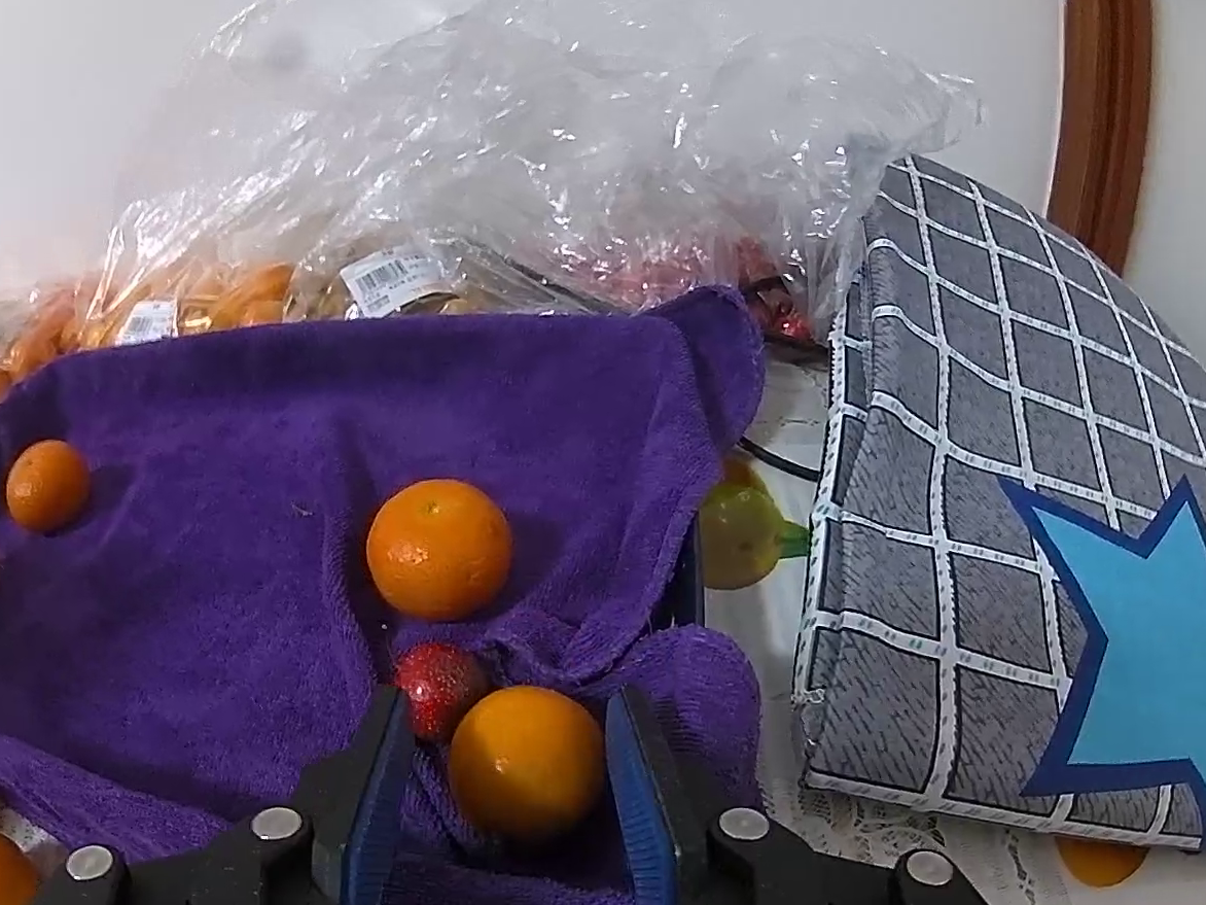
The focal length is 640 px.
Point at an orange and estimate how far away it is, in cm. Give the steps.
Pixel: (436, 545)
Edges: (365, 549), (511, 549)
Apparent size = 511 - 365 = 146 px
Real size: about 4.0 cm
Depth = focal length * real size / apparent size = 640 * 4.0 / 146 = 17.5 cm
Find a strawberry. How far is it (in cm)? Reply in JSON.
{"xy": [442, 680], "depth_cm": 14.2}
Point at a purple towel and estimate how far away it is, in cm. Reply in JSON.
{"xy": [145, 680], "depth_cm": 16.9}
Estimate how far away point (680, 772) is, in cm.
8.9
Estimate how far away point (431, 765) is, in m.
0.139
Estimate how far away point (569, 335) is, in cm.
22.9
